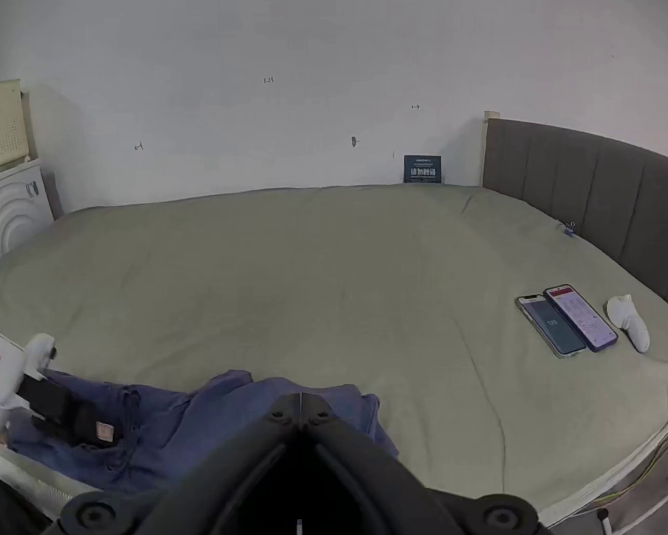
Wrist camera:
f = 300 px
Tell which is farther away: the point at (x=356, y=46) or the point at (x=297, y=424).
the point at (x=356, y=46)
Is the point at (x=365, y=157) more in the foreground than the point at (x=370, y=195)?
no
Work out how far the point at (x=160, y=211) is from the point at (x=365, y=157).
0.860 m
Check whether the point at (x=372, y=324) lies at a greater depth than the point at (x=62, y=173).
no
The point at (x=160, y=211) — depth?
0.959 m
Can you measure the point at (x=356, y=46) to the point at (x=372, y=324)?
1.118 m
